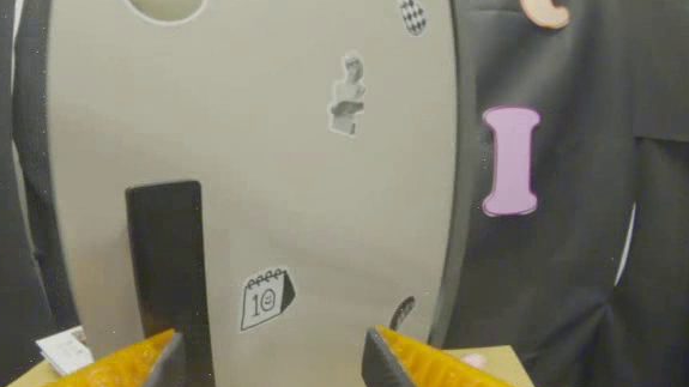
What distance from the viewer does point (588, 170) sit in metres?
0.899

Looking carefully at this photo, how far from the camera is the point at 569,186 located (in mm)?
909

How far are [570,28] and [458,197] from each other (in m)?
0.839

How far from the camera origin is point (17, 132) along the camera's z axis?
0.849 meters

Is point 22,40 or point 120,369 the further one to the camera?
point 22,40

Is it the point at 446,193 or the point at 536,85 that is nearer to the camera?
the point at 446,193

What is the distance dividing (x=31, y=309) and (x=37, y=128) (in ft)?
2.119

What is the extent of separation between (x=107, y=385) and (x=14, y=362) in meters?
1.277

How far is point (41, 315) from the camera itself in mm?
898

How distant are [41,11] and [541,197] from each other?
1.537 metres

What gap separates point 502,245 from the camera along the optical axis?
0.946 m

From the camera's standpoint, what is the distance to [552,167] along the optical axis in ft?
2.966

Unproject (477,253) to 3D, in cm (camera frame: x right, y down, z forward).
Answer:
(34.4, 17.0, 95.3)

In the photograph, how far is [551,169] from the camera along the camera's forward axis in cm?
90.5

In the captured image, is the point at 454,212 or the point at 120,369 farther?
the point at 454,212

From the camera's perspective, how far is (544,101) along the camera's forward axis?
878 mm

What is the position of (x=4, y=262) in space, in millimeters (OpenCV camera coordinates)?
(-961, 237, 799)
